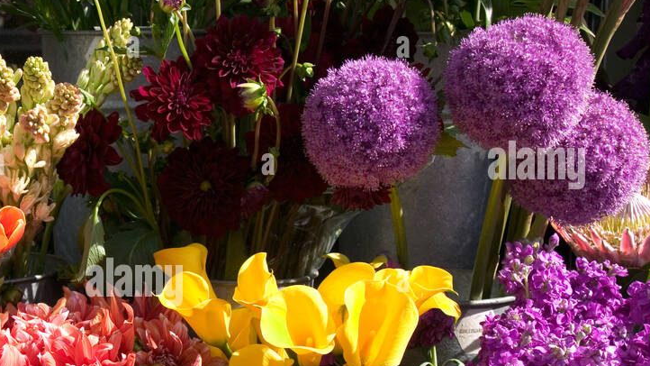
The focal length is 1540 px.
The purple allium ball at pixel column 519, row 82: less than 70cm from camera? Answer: No.
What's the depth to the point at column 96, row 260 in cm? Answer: Approx. 134cm.
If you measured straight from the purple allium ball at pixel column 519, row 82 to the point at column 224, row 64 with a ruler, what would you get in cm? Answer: Approx. 24cm.
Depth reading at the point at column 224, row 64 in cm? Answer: Approx. 125cm.
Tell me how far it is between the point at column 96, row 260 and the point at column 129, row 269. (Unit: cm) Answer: Approx. 3cm.
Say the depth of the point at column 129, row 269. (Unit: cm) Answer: Approx. 135cm.
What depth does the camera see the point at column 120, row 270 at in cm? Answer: Approx. 135cm.
